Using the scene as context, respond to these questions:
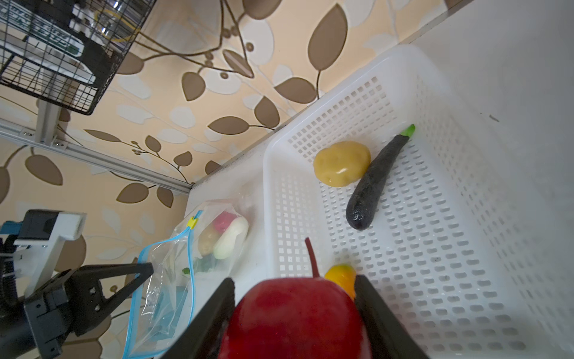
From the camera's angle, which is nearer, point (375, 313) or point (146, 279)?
point (375, 313)

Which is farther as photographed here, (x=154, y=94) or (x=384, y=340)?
(x=154, y=94)

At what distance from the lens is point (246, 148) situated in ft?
2.204

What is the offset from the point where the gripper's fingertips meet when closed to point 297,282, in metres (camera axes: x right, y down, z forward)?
(0.002, -0.011, -0.016)

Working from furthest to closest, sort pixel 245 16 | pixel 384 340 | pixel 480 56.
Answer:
pixel 245 16, pixel 480 56, pixel 384 340

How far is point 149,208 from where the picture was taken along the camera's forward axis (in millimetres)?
757

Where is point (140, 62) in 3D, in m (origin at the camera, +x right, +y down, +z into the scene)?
(-0.321, -0.217, 0.417)

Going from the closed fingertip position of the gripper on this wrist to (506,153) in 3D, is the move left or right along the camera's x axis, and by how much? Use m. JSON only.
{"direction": "right", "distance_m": 0.160}

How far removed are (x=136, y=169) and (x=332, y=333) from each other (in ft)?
2.959

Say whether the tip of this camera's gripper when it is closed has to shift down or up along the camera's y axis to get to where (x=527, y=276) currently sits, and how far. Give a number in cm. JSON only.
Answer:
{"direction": "down", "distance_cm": 2.7}

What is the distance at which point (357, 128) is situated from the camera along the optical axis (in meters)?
0.331

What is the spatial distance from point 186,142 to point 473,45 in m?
0.701

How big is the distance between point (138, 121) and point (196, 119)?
164 millimetres

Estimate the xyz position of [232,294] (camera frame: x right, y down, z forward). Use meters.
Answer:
(-0.028, 0.050, 0.090)

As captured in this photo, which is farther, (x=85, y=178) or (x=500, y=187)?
(x=85, y=178)

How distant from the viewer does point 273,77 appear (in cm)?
45.8

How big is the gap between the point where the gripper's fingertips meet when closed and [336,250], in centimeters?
24.6

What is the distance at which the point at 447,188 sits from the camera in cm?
25.0

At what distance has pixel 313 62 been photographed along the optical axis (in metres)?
0.432

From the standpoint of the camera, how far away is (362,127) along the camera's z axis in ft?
1.081

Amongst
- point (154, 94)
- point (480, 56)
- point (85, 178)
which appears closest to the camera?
point (480, 56)

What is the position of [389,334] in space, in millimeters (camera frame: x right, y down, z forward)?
(30, 47, 63)

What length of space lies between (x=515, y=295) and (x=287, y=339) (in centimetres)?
24.8

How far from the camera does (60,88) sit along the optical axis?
0.907 feet

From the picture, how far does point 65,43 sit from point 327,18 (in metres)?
0.372

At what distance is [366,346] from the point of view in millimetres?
72

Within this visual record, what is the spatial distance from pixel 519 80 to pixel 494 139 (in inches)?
6.44
